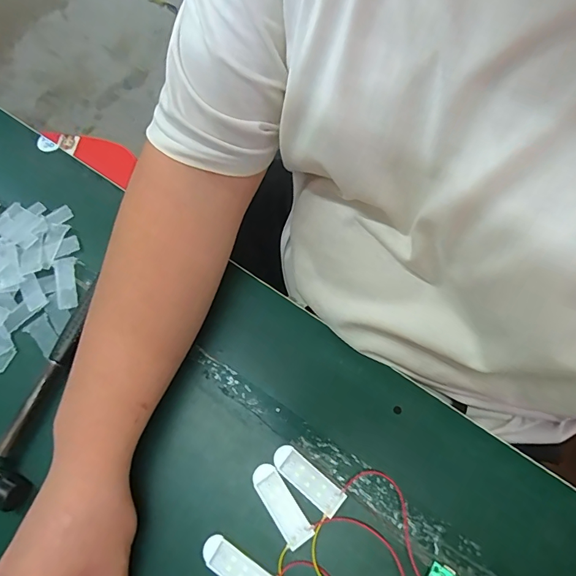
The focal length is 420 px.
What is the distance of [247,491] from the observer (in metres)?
0.311

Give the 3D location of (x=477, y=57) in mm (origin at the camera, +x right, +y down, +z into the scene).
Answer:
(77, -94, 171)

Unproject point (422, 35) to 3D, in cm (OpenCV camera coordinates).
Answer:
(6.2, -11.6, 19.2)

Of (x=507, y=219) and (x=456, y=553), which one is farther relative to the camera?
(x=456, y=553)

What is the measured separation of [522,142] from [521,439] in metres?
0.318

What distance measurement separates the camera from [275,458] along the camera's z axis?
31.6 centimetres

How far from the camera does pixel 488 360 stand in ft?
0.827

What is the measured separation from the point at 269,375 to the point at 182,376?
0.233 feet

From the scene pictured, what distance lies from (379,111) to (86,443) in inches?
10.81

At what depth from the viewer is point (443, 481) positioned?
0.307 meters

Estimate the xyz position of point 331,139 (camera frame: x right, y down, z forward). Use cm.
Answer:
(2.6, -8.9, 25.1)

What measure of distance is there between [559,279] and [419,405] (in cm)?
17.5

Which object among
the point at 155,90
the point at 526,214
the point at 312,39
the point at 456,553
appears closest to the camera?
the point at 526,214

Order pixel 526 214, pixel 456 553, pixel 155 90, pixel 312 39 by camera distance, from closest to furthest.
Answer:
pixel 526 214
pixel 312 39
pixel 456 553
pixel 155 90

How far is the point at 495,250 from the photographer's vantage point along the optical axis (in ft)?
0.677

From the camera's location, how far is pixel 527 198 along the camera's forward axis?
0.607ft

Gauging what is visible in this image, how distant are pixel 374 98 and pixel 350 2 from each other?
0.046 meters

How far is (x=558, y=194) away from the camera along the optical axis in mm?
174

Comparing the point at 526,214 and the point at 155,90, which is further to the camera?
the point at 155,90

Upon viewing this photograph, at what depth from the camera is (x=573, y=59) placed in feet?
0.490

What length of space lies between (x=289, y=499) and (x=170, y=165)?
263 mm

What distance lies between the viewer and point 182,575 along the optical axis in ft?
0.954

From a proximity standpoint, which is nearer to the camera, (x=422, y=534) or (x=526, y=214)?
(x=526, y=214)
